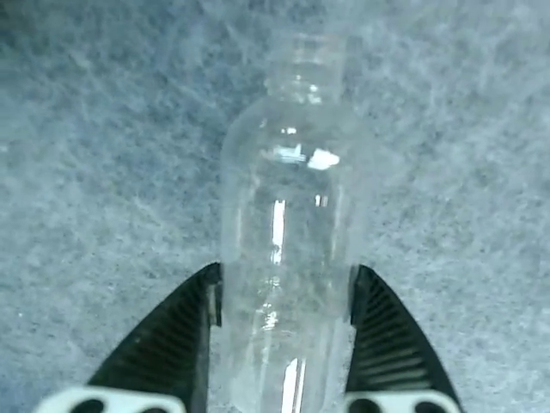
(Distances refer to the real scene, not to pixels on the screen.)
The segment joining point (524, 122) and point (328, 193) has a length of 6.1 centimeters.
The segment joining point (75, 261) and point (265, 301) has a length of 7.3 centimeters.
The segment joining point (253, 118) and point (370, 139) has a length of 3.6 centimeters.
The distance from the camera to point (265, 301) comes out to 13.6 centimeters.
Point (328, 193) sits 11.8 centimeters from the camera.
